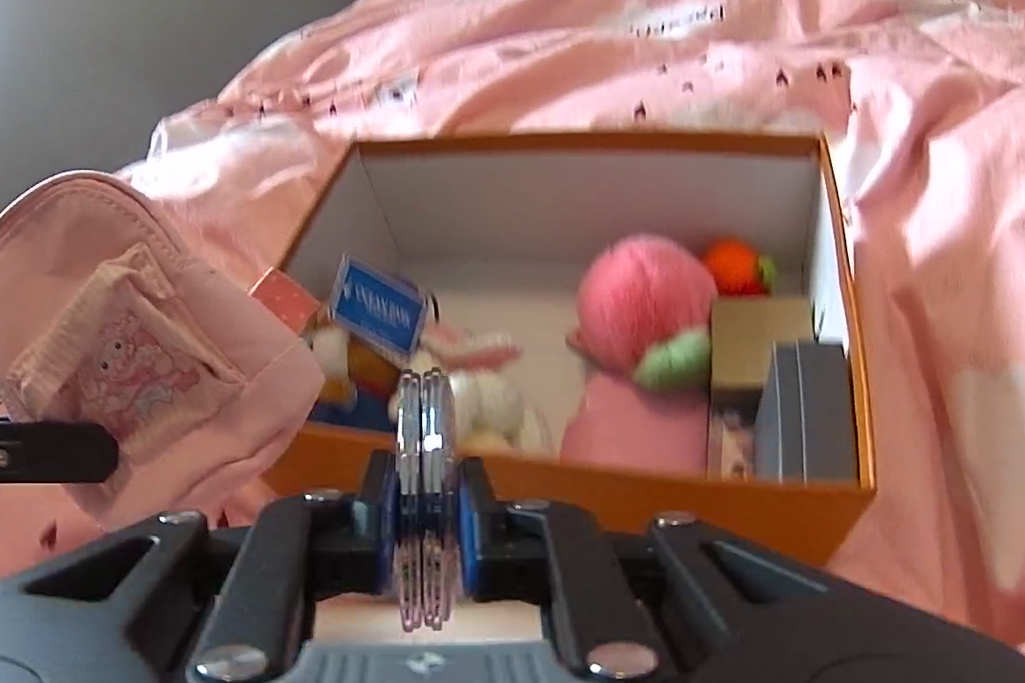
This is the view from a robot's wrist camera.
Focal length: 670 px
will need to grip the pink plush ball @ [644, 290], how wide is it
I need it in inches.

Somewhere near 3.3 inches.

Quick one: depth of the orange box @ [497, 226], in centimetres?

Approximately 45.3 centimetres.

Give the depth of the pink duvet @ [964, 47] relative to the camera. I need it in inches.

About 19.1 inches from the camera.

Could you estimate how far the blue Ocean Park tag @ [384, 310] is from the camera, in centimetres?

Approximately 37.2 centimetres.

